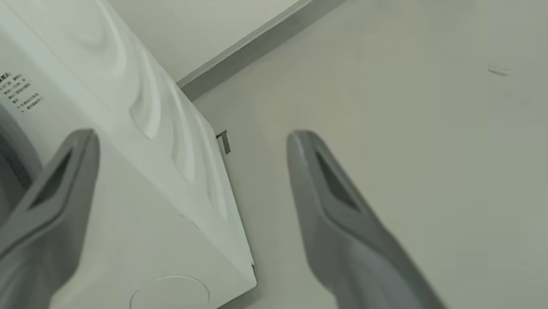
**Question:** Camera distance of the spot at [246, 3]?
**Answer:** Close to 1.067 metres.

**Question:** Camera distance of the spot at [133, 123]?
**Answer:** Close to 0.591 metres.

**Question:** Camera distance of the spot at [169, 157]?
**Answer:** Close to 0.645 metres.

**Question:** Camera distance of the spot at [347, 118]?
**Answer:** Close to 0.886 metres.

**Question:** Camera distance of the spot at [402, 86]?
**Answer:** Close to 0.873 metres.

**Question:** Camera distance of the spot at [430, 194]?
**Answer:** Close to 0.692 metres.

